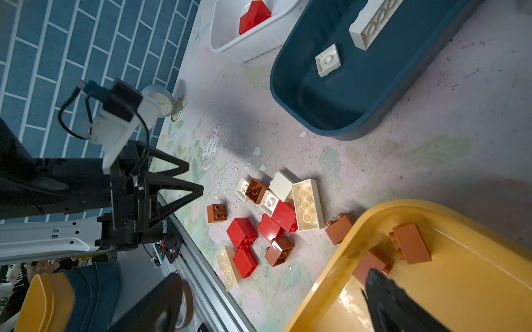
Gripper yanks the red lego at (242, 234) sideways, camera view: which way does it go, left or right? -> right
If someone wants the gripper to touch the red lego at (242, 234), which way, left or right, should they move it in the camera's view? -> left
